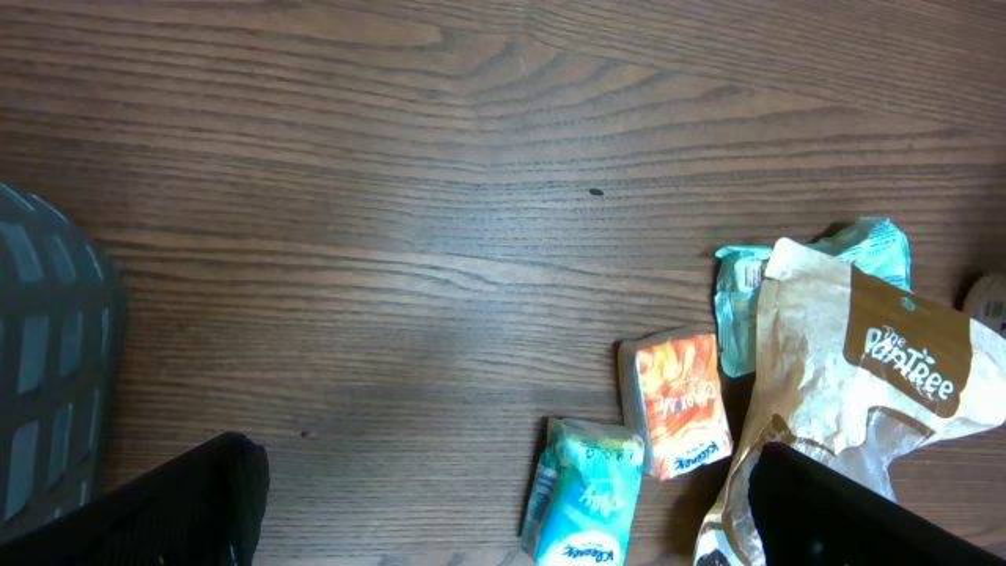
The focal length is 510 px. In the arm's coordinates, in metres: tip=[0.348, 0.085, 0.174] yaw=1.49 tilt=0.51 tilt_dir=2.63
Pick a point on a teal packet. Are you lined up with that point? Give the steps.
Teal packet: at (588, 474)
Going straight down, the gripper lands at: (425, 349)
Offset right in the image ≈ 0.080 m
Offset up in the image ≈ -0.061 m
Image right, in the arm's axes = (cos(yaw), sin(yaw)) = (cos(1.49), sin(1.49)) = (0.081, 0.997)
Image up, in the arm's axes = (-sin(yaw), cos(yaw)) = (-0.997, 0.081)
Move = offset right × image right + offset up × image up = 0.080 × (0.081, 0.997) + (-0.061) × (-0.997, 0.081) = (0.067, 0.075) m
New position = tip + move = (0.348, 0.085) + (0.067, 0.075) = (0.415, 0.160) m
Length of the move = √(0.067² + 0.075²) = 0.101 m
Lined up (within 0.02 m)? 0.101 ≥ 0.02, so no
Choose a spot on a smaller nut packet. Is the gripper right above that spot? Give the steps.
Smaller nut packet: at (668, 376)
Going straight down, the gripper lands at: (425, 349)
Offset right in the image ≈ 0.130 m
Offset up in the image ≈ -0.014 m
Image right, in the arm's axes = (cos(yaw), sin(yaw)) = (cos(1.49), sin(1.49)) = (0.081, 0.997)
Image up, in the arm's axes = (-sin(yaw), cos(yaw)) = (-0.997, 0.081)
Move = offset right × image right + offset up × image up = 0.130 × (0.081, 0.997) + (-0.014) × (-0.997, 0.081) = (0.024, 0.128) m
New position = tip + move = (0.348, 0.085) + (0.024, 0.128) = (0.372, 0.213) m
Length of the move = √(0.024² + 0.128²) = 0.130 m
Lined up (within 0.02 m)? 0.130 ≥ 0.02, so no
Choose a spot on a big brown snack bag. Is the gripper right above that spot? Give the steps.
Big brown snack bag: at (882, 382)
Going straight down, the gripper lands at: (425, 349)
Offset right in the image ≈ 0.226 m
Offset up in the image ≈ -0.013 m
Image right, in the arm's axes = (cos(yaw), sin(yaw)) = (cos(1.49), sin(1.49)) = (0.081, 0.997)
Image up, in the arm's axes = (-sin(yaw), cos(yaw)) = (-0.997, 0.081)
Move = offset right × image right + offset up × image up = 0.226 × (0.081, 0.997) + (-0.013) × (-0.997, 0.081) = (0.031, 0.224) m
New position = tip + move = (0.348, 0.085) + (0.031, 0.224) = (0.379, 0.309) m
Length of the move = √(0.031² + 0.224²) = 0.226 m
Lined up (within 0.02 m)? 0.226 ≥ 0.02, so no
